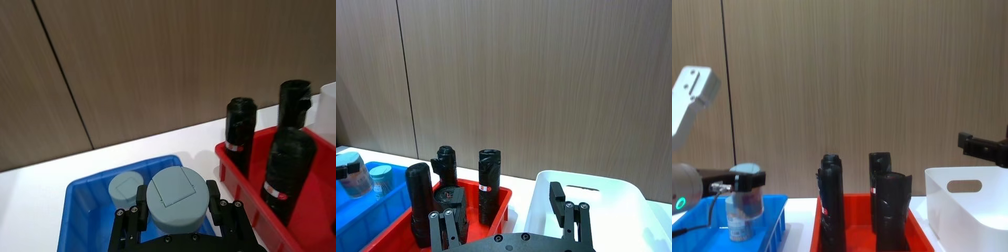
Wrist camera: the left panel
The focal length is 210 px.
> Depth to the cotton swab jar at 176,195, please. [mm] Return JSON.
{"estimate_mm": 161}
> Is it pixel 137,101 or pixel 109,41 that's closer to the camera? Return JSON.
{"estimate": "pixel 109,41"}
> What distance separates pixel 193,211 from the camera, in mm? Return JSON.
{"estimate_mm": 156}
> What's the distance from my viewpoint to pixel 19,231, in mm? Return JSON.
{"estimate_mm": 325}
